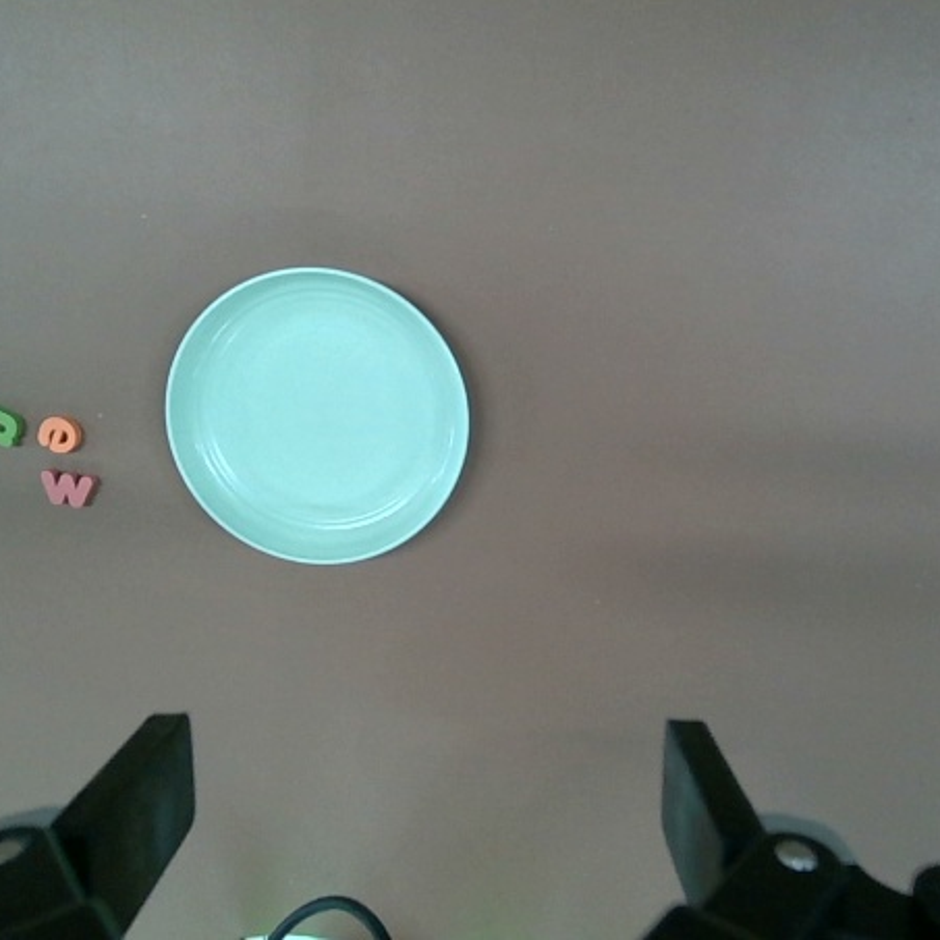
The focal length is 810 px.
Q1. Can I get the width of the pale green plate? Measure in m.
A1. The breadth of the pale green plate is about 0.200 m.

Q2. Give me the range from the camera to the pale green plate. Measure in m.
A2. The depth of the pale green plate is 0.546 m.

